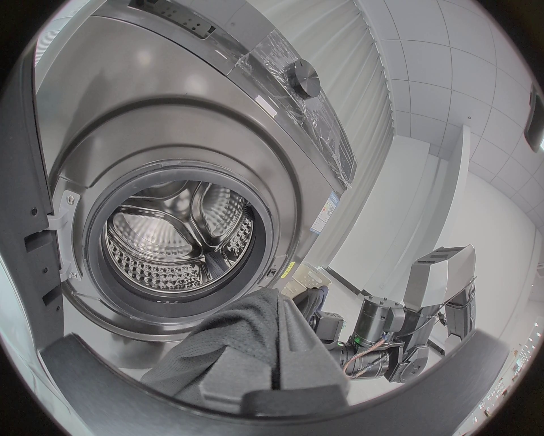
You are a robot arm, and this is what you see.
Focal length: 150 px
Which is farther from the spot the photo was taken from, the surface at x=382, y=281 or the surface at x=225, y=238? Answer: the surface at x=382, y=281
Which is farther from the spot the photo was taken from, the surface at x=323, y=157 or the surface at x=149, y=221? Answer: the surface at x=149, y=221
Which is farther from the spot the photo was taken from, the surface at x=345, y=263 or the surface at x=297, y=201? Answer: the surface at x=345, y=263
